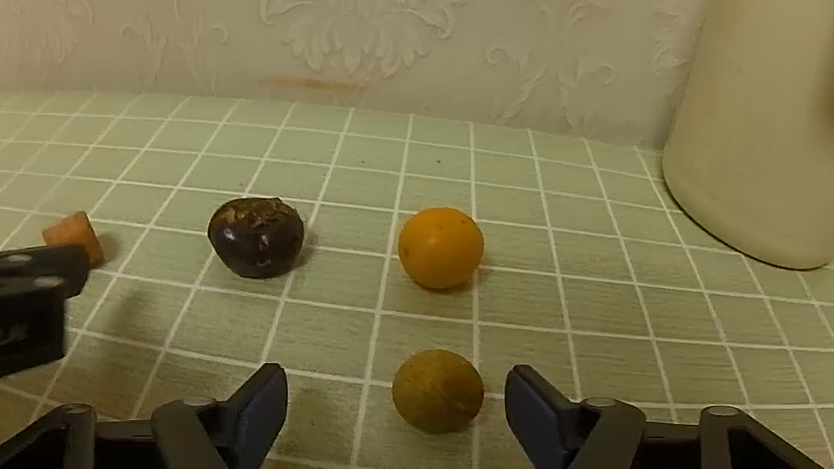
Give me the direct distance from the dull brownish fruit located at (437, 389) to the dark fruit located at (257, 236).
Answer:
about 99 millimetres
the dark fruit located at (257, 236) broader than 60 millimetres
Return a boolean.
Answer:
false
Say the depth of the cream jug.
Answer:
about 198 millimetres
Do you think the green checked tablecloth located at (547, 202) or the orange fruit located at (439, 246) is closer to the camera?
Answer:
the orange fruit
Can you see whether the dark fruit located at (257, 236) or the dull brownish fruit located at (437, 389) is farther from the camera?
Answer:
the dark fruit
